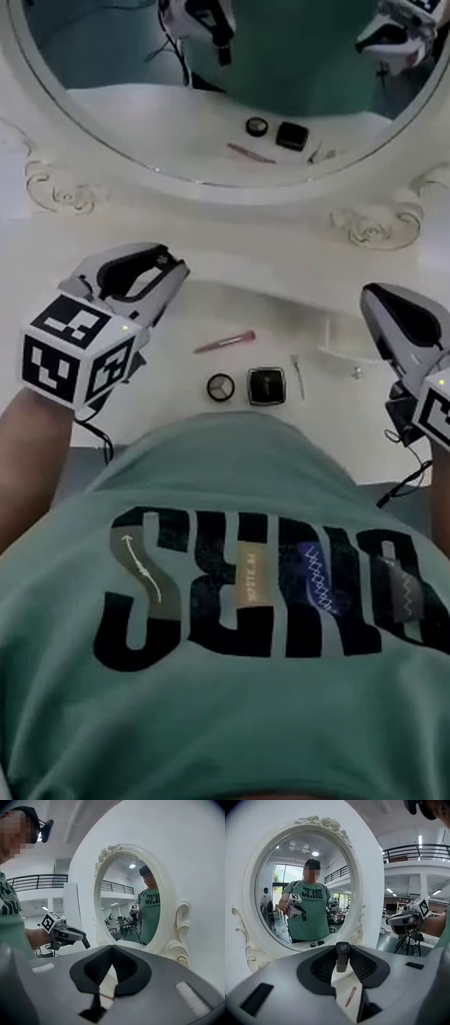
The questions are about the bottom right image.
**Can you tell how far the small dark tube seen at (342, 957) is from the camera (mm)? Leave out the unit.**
99

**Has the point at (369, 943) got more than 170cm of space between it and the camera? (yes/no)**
No

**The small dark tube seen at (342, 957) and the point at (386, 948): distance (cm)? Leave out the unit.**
213.3

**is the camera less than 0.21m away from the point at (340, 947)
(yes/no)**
Yes

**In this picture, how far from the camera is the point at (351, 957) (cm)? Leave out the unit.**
9.9

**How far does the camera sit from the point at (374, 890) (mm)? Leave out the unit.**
561

